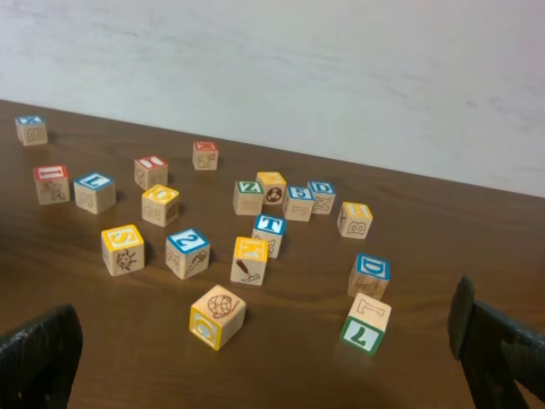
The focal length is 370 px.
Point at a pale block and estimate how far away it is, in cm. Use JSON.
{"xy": [187, 243], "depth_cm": 32.9}
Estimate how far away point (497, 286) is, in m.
0.404
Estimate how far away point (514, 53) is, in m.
0.525
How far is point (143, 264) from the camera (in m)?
0.334
